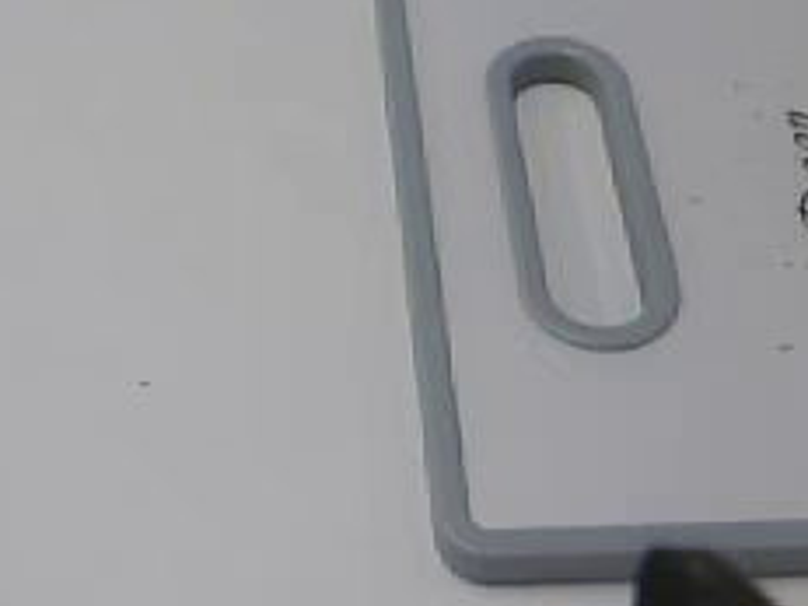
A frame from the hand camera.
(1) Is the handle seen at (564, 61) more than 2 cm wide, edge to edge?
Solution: Yes.
